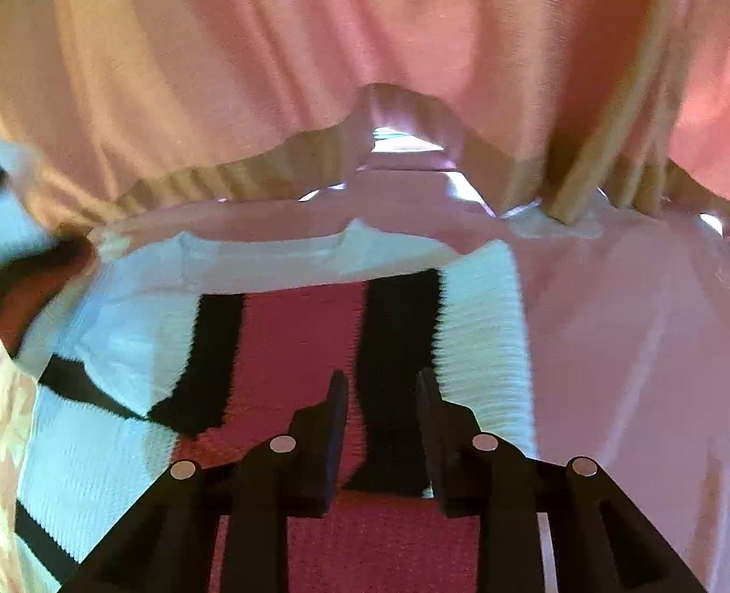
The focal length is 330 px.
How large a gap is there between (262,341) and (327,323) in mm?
46

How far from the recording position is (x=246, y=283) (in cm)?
25.1

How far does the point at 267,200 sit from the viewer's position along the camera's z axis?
33.2 cm

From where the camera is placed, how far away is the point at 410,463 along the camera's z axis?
0.154 meters

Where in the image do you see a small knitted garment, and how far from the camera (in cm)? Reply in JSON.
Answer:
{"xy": [127, 346], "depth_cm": 21.8}

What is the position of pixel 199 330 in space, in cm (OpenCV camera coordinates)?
(-12.4, 2.5, 22.5)

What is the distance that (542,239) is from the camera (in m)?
0.257

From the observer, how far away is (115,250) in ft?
1.010

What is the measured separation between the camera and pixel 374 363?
192mm

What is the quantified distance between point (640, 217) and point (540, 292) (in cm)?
19.4

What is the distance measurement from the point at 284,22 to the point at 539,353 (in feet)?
1.103

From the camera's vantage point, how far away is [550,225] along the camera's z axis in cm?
26.8

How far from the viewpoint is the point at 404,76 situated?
0.270 metres

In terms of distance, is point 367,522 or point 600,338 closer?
point 367,522

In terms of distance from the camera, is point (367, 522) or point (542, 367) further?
point (542, 367)

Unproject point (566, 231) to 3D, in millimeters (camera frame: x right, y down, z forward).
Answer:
(185, -60, 260)

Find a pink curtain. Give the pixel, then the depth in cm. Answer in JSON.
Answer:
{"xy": [282, 72], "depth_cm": 25.0}

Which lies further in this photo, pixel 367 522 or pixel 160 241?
pixel 160 241

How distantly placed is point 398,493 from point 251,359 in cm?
12.3
